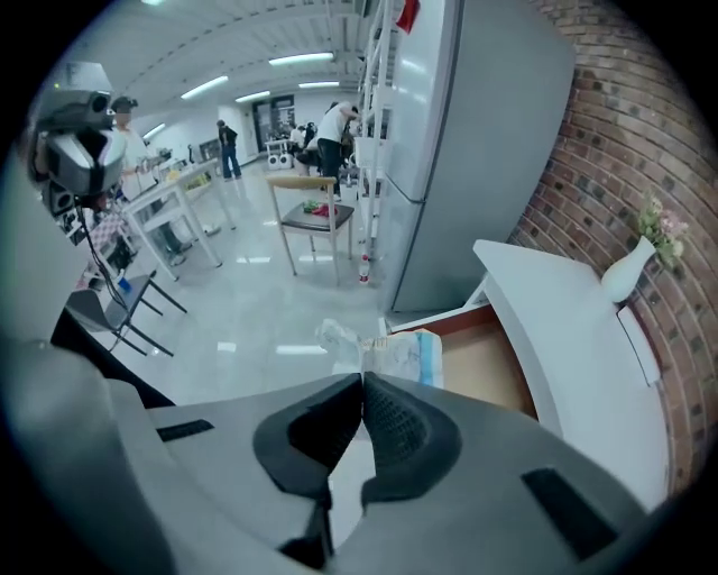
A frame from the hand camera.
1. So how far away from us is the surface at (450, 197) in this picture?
56.2 cm from the camera.
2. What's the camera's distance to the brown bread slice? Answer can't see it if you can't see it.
can't see it
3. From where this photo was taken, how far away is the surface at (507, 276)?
Somewhere near 24.3 cm.
